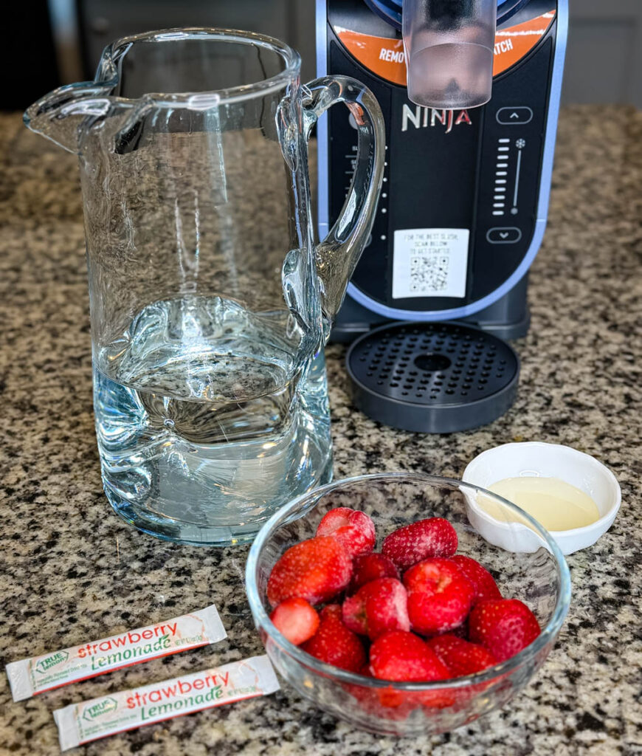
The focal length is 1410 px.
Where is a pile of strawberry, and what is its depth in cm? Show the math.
Location: (394, 602)
Opposite edges: (271, 574), (537, 633)
Size in pixels = sqrt((537 - 271)^2 + (633 - 574)^2) = 272 px
True size: about 12.6 cm
Depth = focal length * true size / size in pixels = 1410 * 12.6 / 272 = 65.3 cm
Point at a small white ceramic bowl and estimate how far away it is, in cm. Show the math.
Location: (543, 469)
Opposite edges: (463, 479), (620, 497)
Size in pixels = sqrt((620 - 463)^2 + (497 - 479)^2) = 158 px
True size: about 8.9 cm
Depth = focal length * true size / size in pixels = 1410 * 8.9 / 158 = 79.4 cm
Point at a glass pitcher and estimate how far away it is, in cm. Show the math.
Location: (210, 275)
Opposite edges: (202, 29), (218, 543)
Size in pixels = sqrt((218 - 202)^2 + (543 - 29)^2) = 514 px
True size: about 28.0 cm
Depth = focal length * true size / size in pixels = 1410 * 28.0 / 514 = 76.8 cm
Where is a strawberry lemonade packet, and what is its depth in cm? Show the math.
Location: (164, 700)
Opposite edges: (58, 729), (273, 670)
Size in pixels = sqrt((273 - 58)^2 + (729 - 670)^2) = 223 px
True size: about 10.6 cm
Depth = focal length * true size / size in pixels = 1410 * 10.6 / 223 = 67.0 cm
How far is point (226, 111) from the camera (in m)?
0.688
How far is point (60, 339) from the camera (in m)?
0.975
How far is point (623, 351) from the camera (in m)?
0.945
